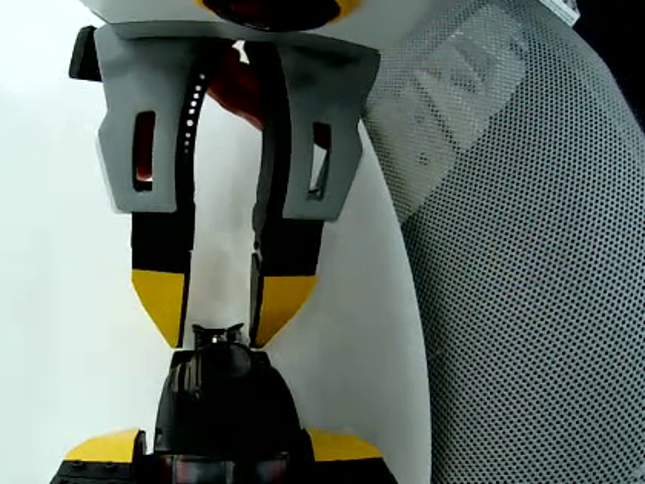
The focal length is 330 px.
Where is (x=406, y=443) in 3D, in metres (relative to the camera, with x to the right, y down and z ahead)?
(0.057, 0.115, 0.163)

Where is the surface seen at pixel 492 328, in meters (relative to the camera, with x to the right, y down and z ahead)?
(0.118, 0.053, 0.194)

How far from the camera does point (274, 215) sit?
115 millimetres

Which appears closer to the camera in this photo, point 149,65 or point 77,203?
point 149,65

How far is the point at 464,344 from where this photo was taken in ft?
0.68

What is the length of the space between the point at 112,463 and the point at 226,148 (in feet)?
0.65

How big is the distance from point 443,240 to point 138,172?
0.21m

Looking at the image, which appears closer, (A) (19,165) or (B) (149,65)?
(B) (149,65)

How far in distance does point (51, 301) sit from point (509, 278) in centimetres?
28.3

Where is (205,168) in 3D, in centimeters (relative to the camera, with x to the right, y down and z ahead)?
(-7.5, -5.0, 20.0)

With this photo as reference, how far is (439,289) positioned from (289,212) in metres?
0.16

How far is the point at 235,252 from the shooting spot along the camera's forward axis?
180mm

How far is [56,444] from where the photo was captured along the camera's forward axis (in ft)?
0.33

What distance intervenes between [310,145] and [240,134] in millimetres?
138

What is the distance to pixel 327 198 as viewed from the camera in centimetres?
11.6

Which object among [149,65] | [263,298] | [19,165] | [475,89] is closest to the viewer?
[149,65]

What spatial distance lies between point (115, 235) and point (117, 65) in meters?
0.12

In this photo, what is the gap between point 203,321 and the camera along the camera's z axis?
0.16m

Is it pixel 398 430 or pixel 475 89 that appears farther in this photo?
pixel 475 89

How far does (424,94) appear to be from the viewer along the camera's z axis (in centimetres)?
26.2

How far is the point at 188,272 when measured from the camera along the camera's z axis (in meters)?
0.12

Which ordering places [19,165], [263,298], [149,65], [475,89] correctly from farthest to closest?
[475,89], [19,165], [263,298], [149,65]

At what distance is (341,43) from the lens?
81mm
